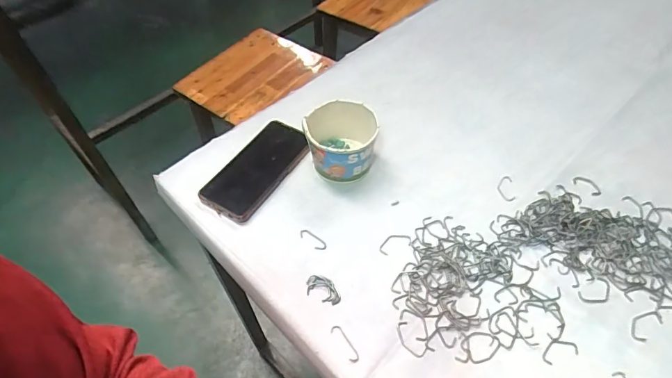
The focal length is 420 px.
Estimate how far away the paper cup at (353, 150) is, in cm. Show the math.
Endpoints: (340, 99), (340, 182)
True size ≈ 11.0 cm
Apparent size = 182 - 99 = 83 px
Depth = focal length * true size / apparent size = 420 * 11.0 / 83 = 55.7 cm
